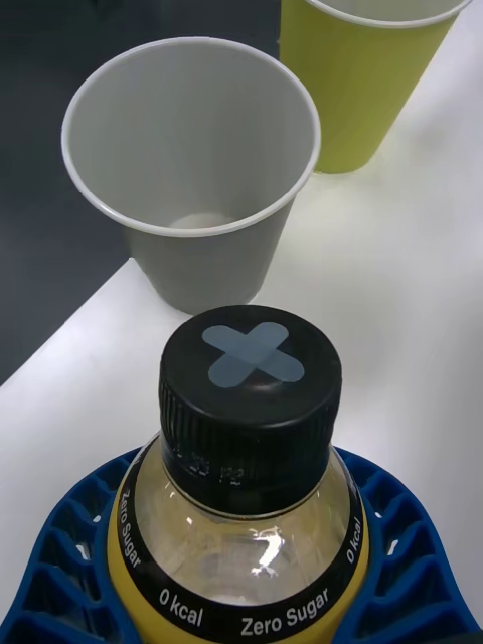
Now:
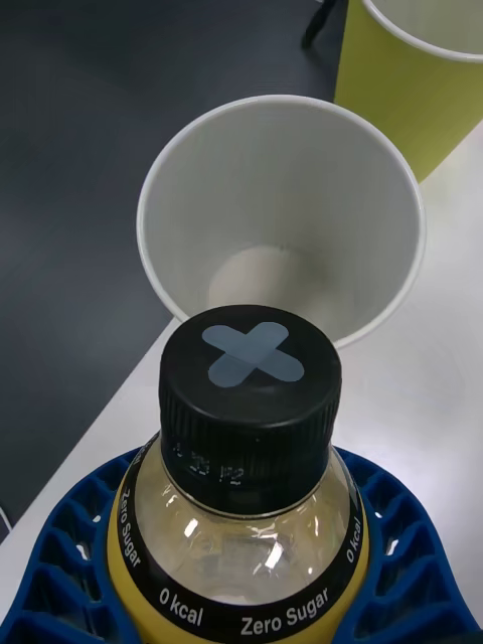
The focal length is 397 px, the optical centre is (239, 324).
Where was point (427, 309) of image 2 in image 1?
[359, 275]
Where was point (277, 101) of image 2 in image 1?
[201, 41]
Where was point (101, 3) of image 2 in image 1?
[103, 41]
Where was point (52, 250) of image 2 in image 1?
[31, 253]
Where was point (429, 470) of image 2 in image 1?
[353, 421]
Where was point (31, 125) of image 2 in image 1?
[26, 139]
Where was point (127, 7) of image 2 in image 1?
[127, 46]
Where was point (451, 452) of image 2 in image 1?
[375, 405]
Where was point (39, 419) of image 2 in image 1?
out of view
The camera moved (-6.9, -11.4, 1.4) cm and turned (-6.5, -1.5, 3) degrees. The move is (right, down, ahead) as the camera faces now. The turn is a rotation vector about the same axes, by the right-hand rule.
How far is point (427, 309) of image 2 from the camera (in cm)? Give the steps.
Same point in image 1: (359, 275)
Lens distortion: small
Without the rotation = (359, 275) rotated by (6.5, 1.5, -3) degrees = (369, 221)
Parallax in y = 221 - 309 = -88 px
Pixels from centre = 221 - 324 = -103 px
Depth = (focal length * move down - pixels from centre * move ahead) / parallax = (397 * (-11.4) - (-103) * 1.4) / (-88) = (-4525.8 - (-144.2)) / (-88) = -4381.6 / (-88) = 49.8 cm
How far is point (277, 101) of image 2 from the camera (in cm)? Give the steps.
Same point in image 1: (201, 41)
Lens distortion: small
Without the rotation = (201, 41) rotated by (6.5, 1.5, -3) degrees = (191, -30)
Parallax in y = -30 - 101 = -131 px
Pixels from centre = -30 - 324 = -354 px
Depth = (focal length * move down - pixels from centre * move ahead) / parallax = (397 * (-11.4) - (-354) * 1.4) / (-131) = (-4525.8 - (-495.6)) / (-131) = -4030.2 / (-131) = 30.8 cm
